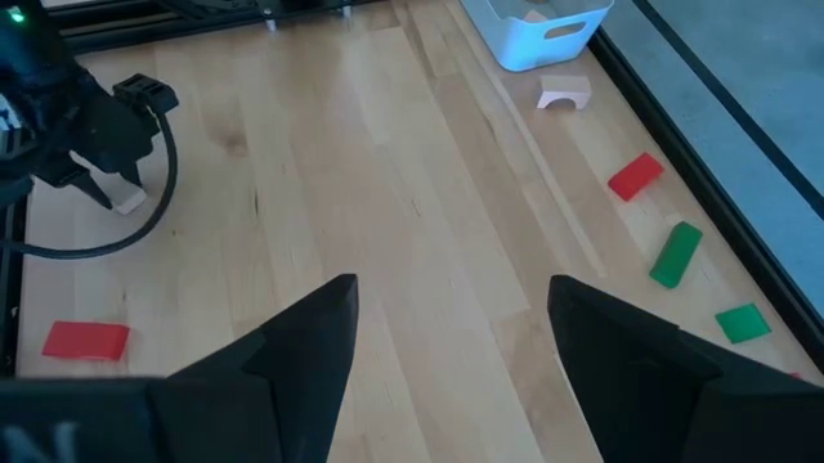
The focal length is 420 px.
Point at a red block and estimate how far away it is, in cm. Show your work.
Position in the image: (93, 341)
Edges: (84, 357), (86, 323)
Size in pixels = sqrt((86 - 84)^2 + (357 - 323)^2) = 34 px
Physical size: about 3.1 cm
Distance = focal length * physical size / size in pixels = 420 * 3.1 / 34 = 38.3 cm
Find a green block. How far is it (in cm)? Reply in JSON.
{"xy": [667, 270], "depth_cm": 42.8}
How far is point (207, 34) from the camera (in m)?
0.568
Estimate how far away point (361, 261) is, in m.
0.433
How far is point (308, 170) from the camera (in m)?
0.478
